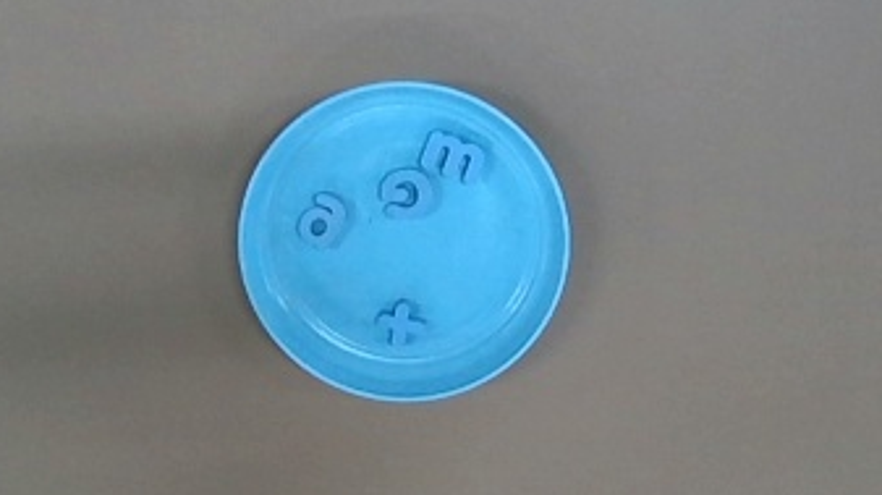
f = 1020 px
How wide does the blue plate at pixel (406, 237) measure? -> 198 mm
How far off is the blue plate at pixel (406, 237) from whoever took this picture? -> 626 mm
